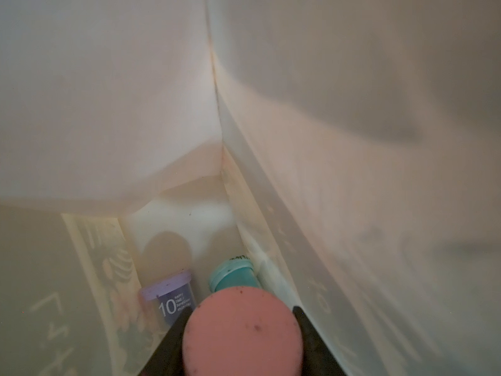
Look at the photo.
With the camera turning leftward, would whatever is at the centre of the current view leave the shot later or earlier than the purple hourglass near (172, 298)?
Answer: earlier
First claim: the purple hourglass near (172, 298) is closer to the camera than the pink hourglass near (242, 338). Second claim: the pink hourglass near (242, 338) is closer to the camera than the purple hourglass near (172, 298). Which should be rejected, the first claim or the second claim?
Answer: the first claim
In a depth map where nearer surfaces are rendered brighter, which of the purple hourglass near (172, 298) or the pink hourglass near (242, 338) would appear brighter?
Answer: the pink hourglass
